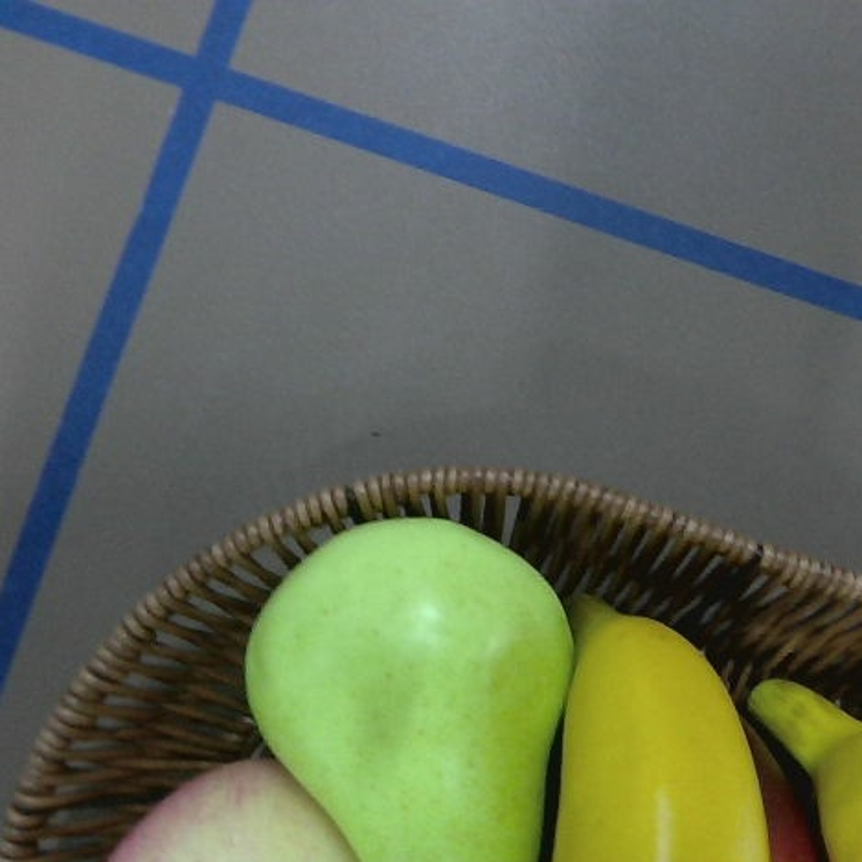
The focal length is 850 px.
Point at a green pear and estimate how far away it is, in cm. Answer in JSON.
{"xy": [412, 651], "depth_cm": 17.5}
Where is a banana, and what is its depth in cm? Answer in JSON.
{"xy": [660, 791], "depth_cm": 16.5}
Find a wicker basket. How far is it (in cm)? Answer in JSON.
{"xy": [155, 712], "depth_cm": 21.9}
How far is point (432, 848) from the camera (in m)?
0.170
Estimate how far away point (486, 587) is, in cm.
18.7
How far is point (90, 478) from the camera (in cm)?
24.6
